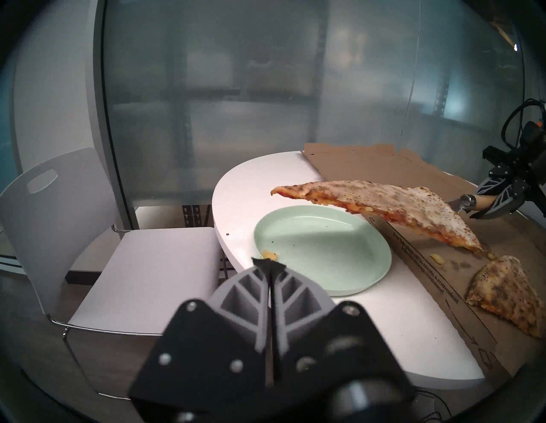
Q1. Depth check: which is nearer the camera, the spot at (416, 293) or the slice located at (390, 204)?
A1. The slice located at (390, 204).

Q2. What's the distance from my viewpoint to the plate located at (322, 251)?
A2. 28.4 centimeters.

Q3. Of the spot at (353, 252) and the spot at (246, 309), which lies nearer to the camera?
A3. The spot at (246, 309).

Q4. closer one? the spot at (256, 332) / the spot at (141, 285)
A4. The spot at (256, 332).

